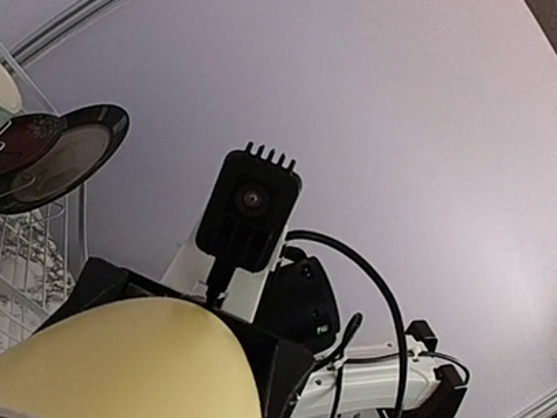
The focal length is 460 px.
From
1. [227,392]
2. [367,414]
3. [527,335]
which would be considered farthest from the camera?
[527,335]

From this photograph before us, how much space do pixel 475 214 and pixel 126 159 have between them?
0.589 metres

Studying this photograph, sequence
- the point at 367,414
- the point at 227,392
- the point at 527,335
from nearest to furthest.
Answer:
the point at 227,392
the point at 367,414
the point at 527,335

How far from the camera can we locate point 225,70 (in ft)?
2.419

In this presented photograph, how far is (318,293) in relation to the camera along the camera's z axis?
11.61 inches

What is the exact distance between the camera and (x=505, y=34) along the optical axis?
73.2 centimetres

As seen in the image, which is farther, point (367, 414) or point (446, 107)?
point (446, 107)

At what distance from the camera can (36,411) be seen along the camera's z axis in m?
0.059

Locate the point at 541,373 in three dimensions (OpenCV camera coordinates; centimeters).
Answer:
(49.1, 28.9, 72.3)

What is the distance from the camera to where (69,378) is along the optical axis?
7.0 cm

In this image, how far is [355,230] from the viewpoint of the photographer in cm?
73.2

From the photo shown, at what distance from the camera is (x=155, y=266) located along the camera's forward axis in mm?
733

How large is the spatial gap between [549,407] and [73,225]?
3.017ft

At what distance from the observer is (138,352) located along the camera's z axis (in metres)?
0.088

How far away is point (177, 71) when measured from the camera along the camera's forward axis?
2.423 ft

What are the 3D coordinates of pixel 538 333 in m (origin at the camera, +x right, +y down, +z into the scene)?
(0.472, 0.213, 0.724)

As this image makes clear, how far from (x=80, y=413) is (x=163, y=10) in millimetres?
794

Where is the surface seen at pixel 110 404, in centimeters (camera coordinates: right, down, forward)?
(-2.7, 3.2, 6.7)

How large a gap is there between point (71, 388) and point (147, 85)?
0.736 metres

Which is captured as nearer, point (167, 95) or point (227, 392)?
point (227, 392)

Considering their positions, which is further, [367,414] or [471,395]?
[471,395]

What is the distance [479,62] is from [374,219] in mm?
338

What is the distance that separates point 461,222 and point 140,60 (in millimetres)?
603
